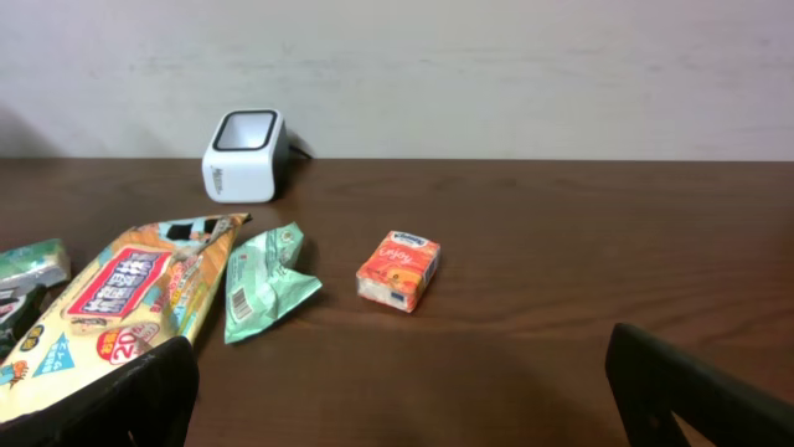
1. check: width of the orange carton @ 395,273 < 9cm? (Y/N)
Y
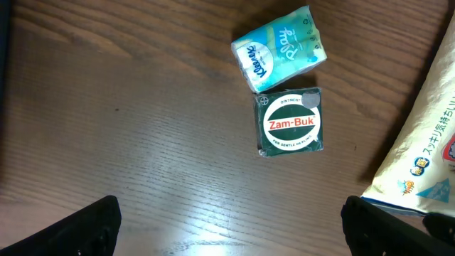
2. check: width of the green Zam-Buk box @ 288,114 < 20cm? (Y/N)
Y
